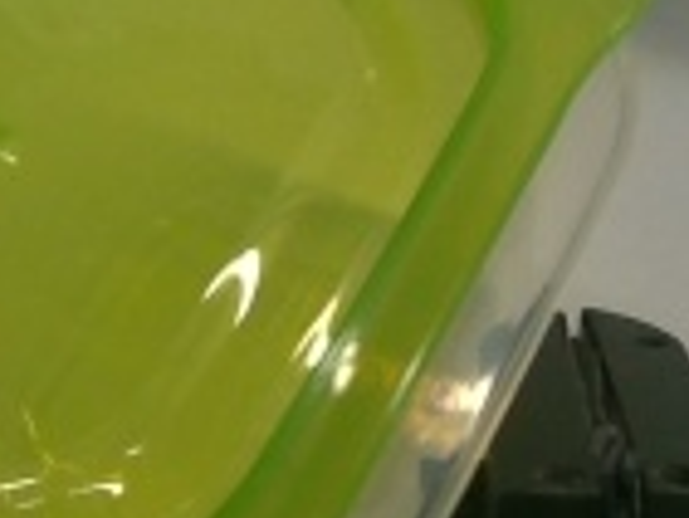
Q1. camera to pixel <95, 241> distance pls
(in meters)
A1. 0.174 meters

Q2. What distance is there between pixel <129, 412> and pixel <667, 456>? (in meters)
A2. 0.092 meters

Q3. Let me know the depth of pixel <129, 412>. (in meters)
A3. 0.154 meters

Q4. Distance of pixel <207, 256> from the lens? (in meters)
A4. 0.167 meters

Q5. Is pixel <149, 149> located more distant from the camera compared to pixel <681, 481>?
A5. yes

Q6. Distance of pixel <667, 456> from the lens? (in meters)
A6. 0.080 meters

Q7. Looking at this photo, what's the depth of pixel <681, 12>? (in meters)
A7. 0.167 meters

